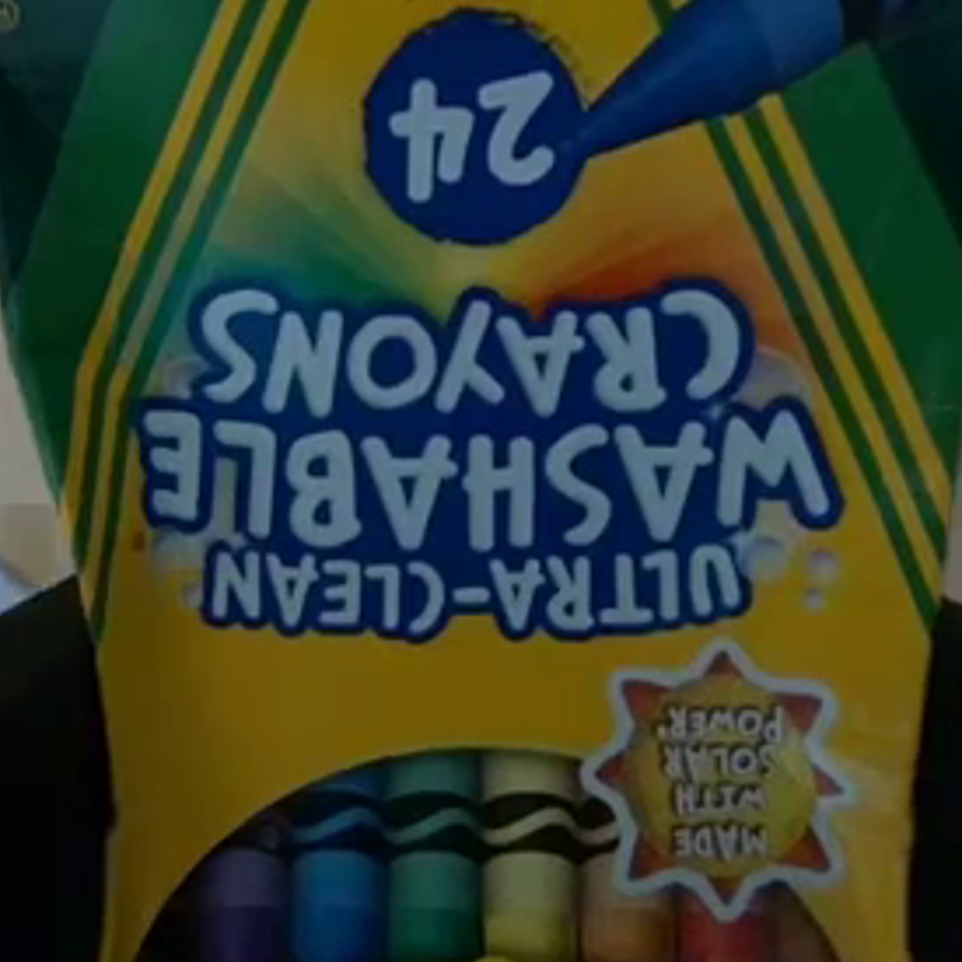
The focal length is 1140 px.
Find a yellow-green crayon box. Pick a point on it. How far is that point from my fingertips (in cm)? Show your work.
Where the fingertips would meet: pixel (506, 616), depth ≈ 11.0 cm
Yellow-green crayon box: pixel (487, 201), depth ≈ 8.5 cm
Forward = object depth - fingertip depth = 8.5 - 11.0 = -2.5 cm
Right of the fingertips ≈ -0.4 cm
Down from the fingertips ≈ -3.5 cm
Total distance = √(forward² + right² + down²) = √((-2.5)² + (-0.4)² + (-3.5)²) = 4.3 cm
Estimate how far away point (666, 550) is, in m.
0.089
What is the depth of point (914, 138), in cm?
8.5
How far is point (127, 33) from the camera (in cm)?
8.4
